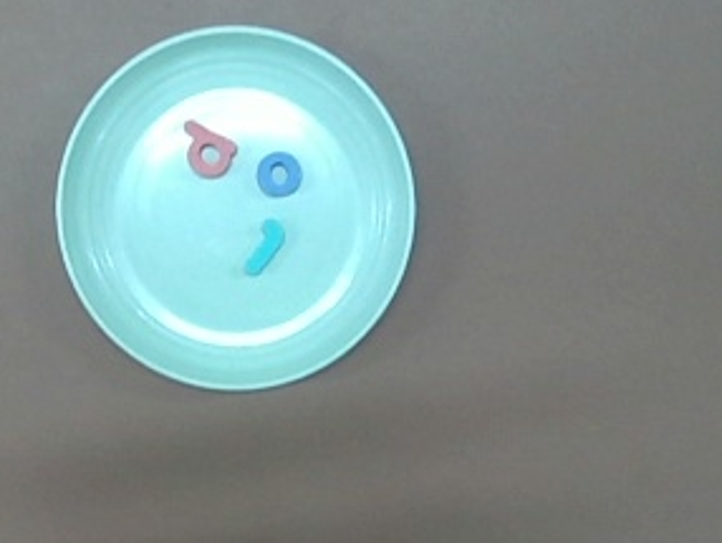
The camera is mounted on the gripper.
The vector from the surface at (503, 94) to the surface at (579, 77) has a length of 4.3 cm.
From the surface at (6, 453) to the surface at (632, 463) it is 37.9 cm.
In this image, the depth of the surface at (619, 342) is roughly 60.0 cm.
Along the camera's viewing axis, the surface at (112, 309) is 54.7 cm out.
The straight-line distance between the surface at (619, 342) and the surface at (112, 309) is 29.8 cm.
